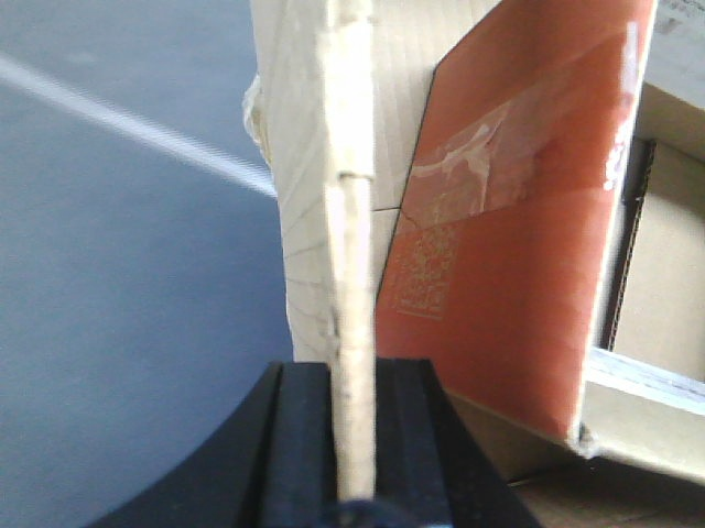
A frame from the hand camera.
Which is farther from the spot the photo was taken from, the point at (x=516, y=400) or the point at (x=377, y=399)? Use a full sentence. Checking the point at (x=516, y=400) against the point at (x=377, y=399), the farther from the camera turns out to be the point at (x=516, y=400).
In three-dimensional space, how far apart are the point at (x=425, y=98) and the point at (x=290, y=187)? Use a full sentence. The point at (x=425, y=98) and the point at (x=290, y=187) sit about 0.177 metres from each other.
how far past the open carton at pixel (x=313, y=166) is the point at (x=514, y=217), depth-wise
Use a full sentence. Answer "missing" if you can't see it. Taking the open carton at pixel (x=313, y=166) as the reference, the point at (x=514, y=217) is farther away by 0.063 metres.
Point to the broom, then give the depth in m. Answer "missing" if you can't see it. missing
